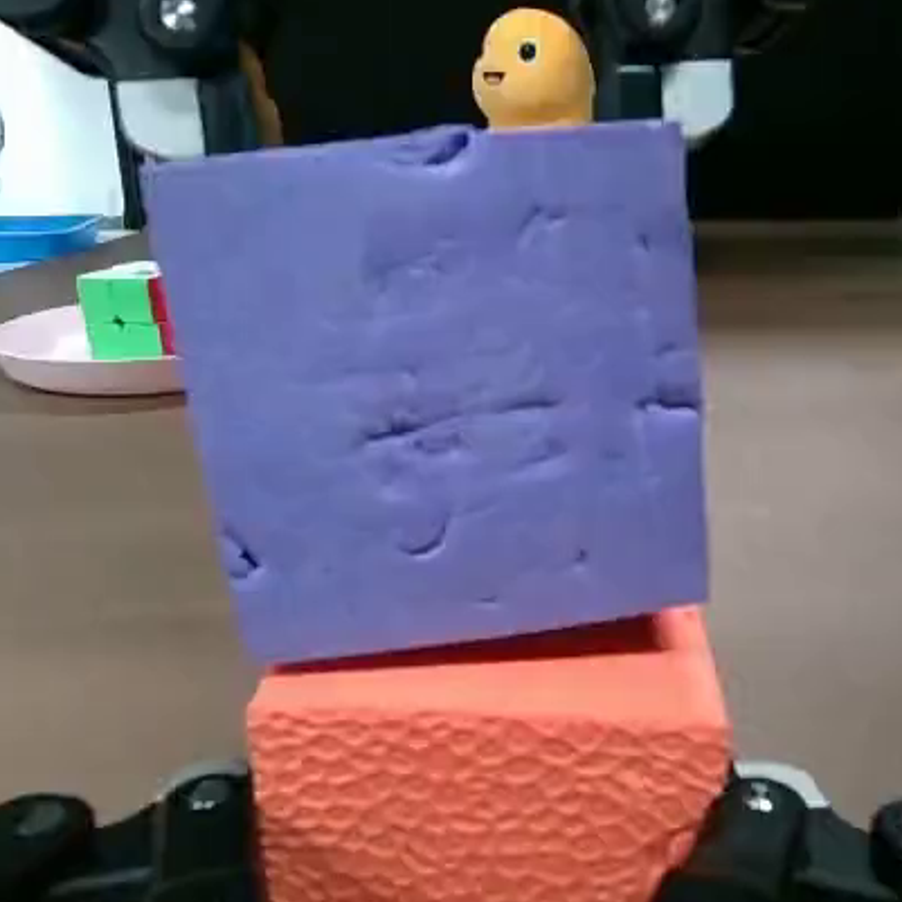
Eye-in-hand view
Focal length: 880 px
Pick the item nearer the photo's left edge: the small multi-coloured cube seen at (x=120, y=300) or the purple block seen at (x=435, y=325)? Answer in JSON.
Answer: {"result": "the small multi-coloured cube"}
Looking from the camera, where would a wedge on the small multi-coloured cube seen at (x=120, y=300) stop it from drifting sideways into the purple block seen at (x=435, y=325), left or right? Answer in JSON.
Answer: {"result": "right"}
